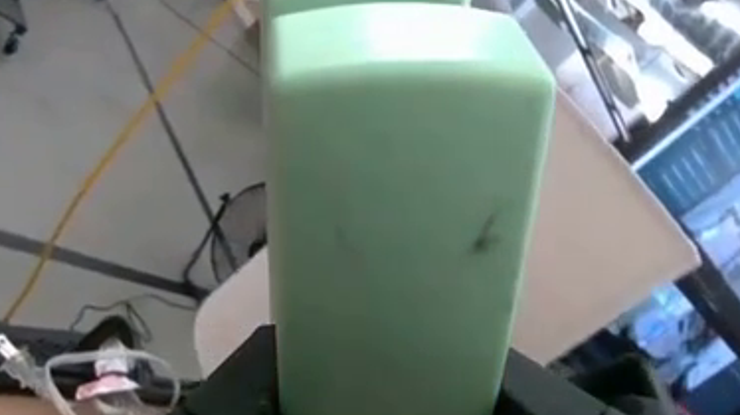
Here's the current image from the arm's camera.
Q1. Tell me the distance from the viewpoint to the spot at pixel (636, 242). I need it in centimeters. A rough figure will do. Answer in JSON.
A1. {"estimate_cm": 30}

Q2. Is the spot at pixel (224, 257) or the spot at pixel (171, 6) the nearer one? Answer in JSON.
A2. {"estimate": "spot at pixel (224, 257)"}

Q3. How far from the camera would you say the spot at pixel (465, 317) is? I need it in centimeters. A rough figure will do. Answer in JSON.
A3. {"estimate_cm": 8}

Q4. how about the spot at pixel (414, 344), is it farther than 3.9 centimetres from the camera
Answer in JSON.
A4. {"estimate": true}

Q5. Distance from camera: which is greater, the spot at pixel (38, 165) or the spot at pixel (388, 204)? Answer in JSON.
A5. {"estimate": "spot at pixel (38, 165)"}

